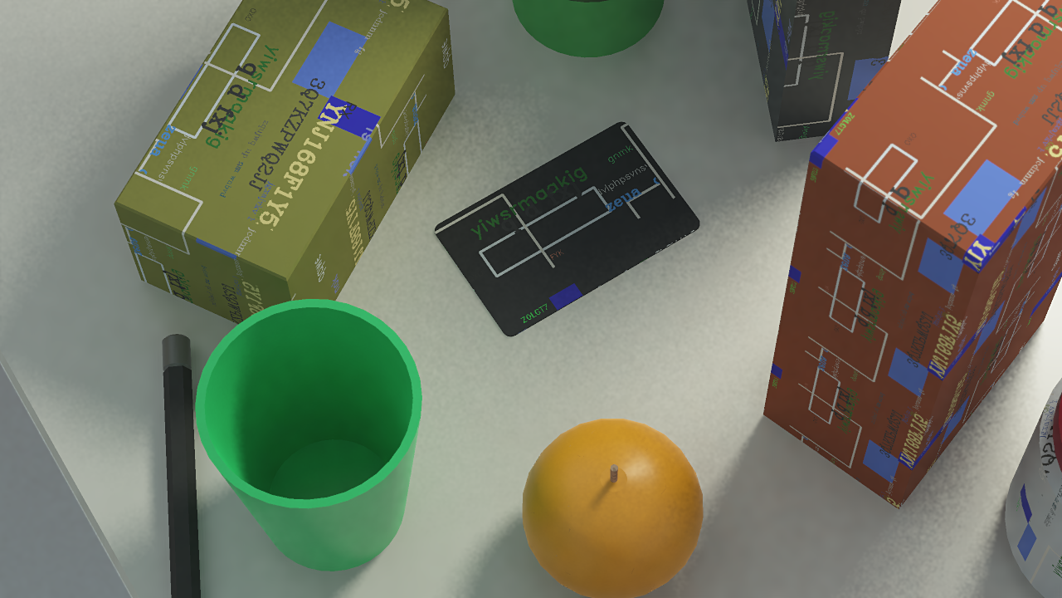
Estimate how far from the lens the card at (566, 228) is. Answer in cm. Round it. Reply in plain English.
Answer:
93 cm.
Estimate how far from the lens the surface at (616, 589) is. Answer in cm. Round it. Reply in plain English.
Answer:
84 cm.
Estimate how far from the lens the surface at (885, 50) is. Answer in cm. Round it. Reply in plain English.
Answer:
89 cm.
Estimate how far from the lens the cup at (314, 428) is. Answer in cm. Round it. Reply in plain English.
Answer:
88 cm.
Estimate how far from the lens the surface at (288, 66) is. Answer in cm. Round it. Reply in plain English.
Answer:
89 cm.
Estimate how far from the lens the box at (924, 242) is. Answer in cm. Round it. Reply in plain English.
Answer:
72 cm.
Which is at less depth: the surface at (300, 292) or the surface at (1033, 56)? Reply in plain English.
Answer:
The surface at (1033, 56), it seems.
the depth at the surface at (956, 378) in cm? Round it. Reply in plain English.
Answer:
It's about 80 cm away.
